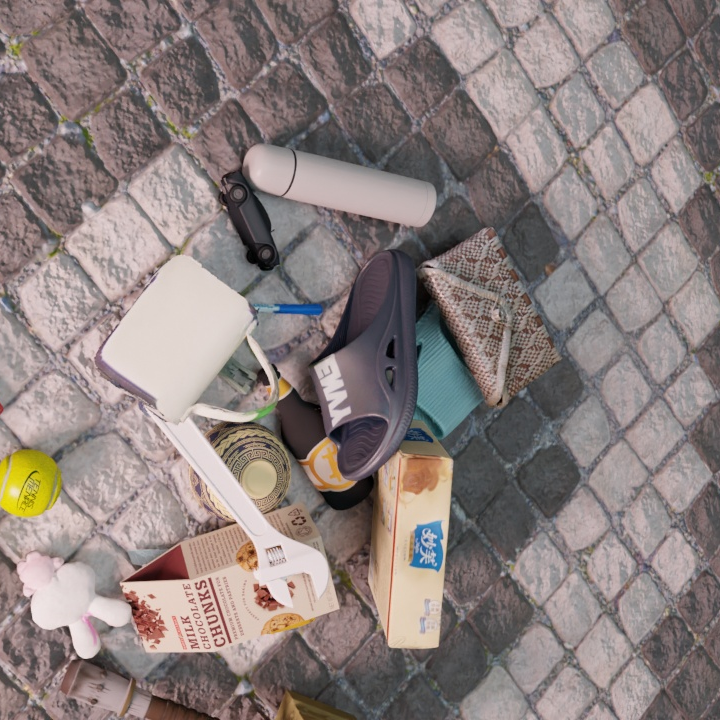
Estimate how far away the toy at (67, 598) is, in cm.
92.7
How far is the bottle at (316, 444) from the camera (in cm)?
101.1
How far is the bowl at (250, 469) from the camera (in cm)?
98.4
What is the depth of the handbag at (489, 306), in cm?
104.3
